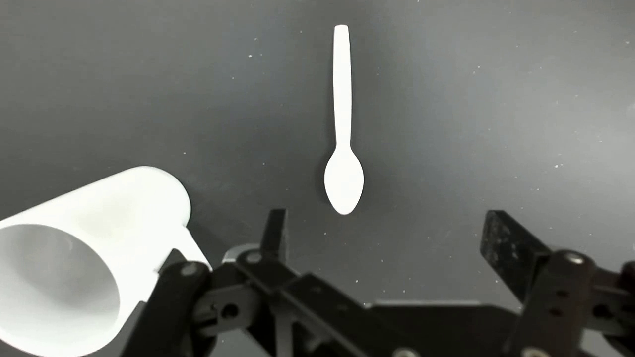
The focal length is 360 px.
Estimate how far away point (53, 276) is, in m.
0.238
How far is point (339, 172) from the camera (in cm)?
29.7
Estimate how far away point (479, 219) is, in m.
0.319
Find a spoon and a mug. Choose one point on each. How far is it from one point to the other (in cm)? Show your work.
Spoon: pixel (342, 119), depth ≈ 28.7 cm
Mug: pixel (124, 208), depth ≈ 22.5 cm
Offset in the image plane ≈ 15.4 cm
Depth offset = 28.7 − 22.5 = 6.2 cm
Total distance = √(offset in the image plane² + depth offset²) = √(15.4² + 6.2²) = 16.6 cm
